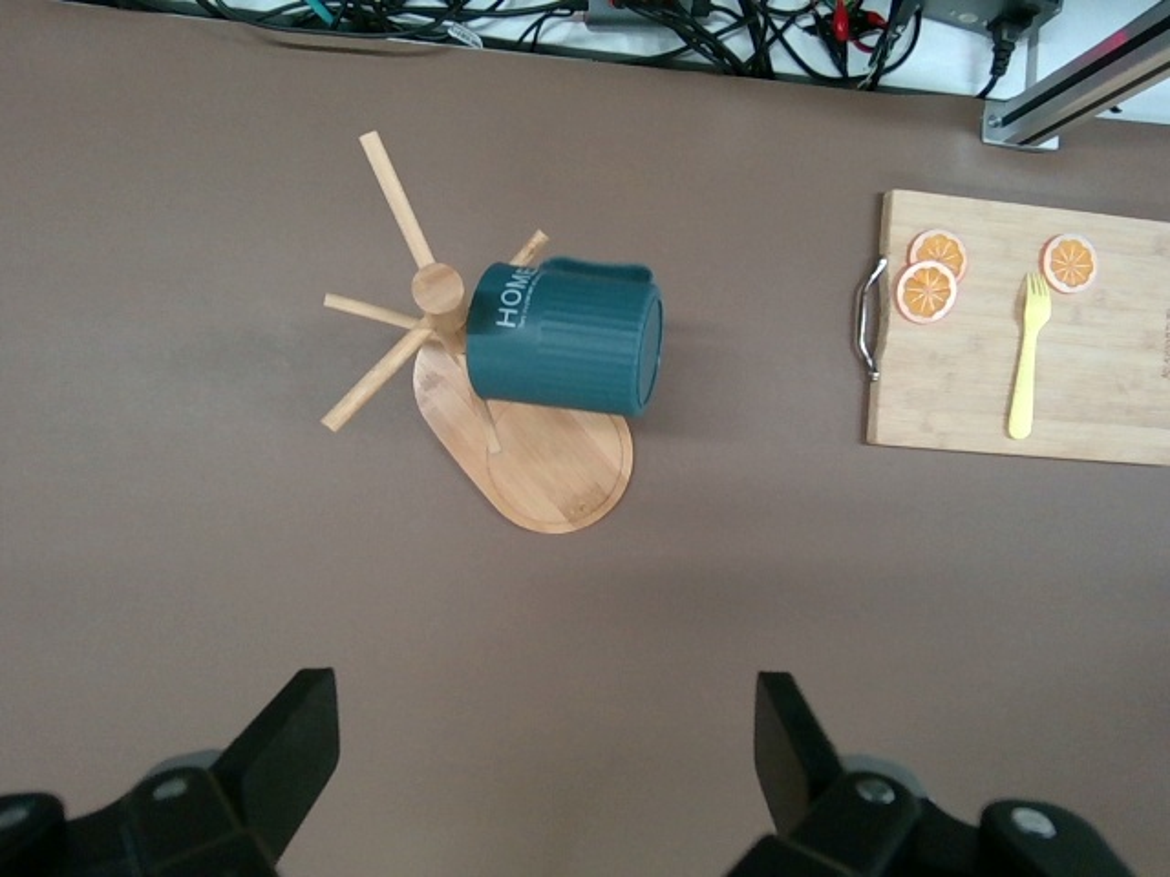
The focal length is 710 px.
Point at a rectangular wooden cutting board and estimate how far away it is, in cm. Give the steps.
Pixel: (940, 397)
Edges: (1017, 454), (1034, 207)
Span in the image = √((1034 - 1017)² + (454 - 207)²) = 248 px
Actual span ≈ 23.8 cm
Depth = focal length × actual span / span in the image = 710 × 23.8 / 248 = 68.1 cm
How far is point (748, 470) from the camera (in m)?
0.657
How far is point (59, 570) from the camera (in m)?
0.580
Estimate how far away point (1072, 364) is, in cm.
68.0
